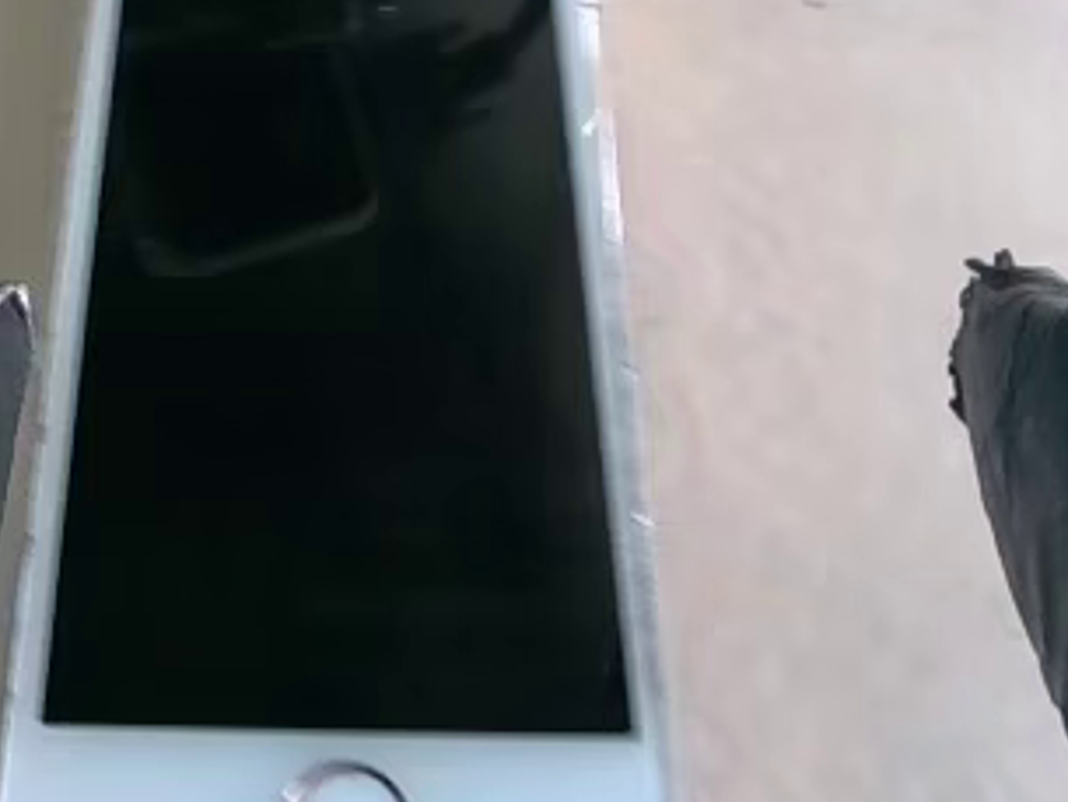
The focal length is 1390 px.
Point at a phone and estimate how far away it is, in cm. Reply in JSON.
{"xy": [334, 709], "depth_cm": 11.2}
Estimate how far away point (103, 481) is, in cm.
11.9
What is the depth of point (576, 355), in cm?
13.2
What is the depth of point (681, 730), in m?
0.138
